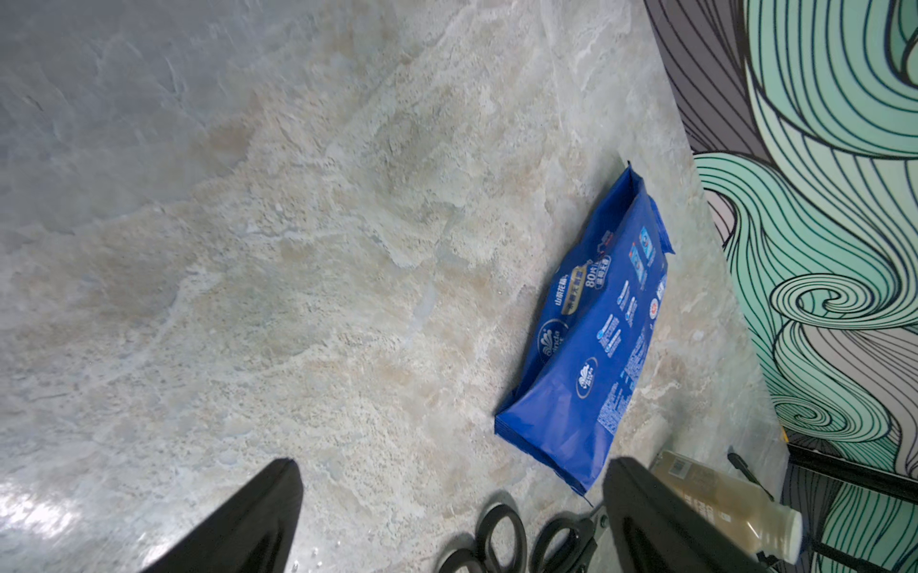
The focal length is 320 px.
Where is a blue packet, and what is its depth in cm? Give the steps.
Location: (559, 416)
Edges: (541, 461), (650, 197)
Apparent span = sqrt((650 - 541)**2 + (461 - 197)**2) = 286 px
Real span ~ 20.4 cm
Depth = focal length * real span / apparent span = 320 * 20.4 / 286 = 22.8 cm
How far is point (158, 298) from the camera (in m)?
0.12
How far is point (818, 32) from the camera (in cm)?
28.4
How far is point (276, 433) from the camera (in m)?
0.14
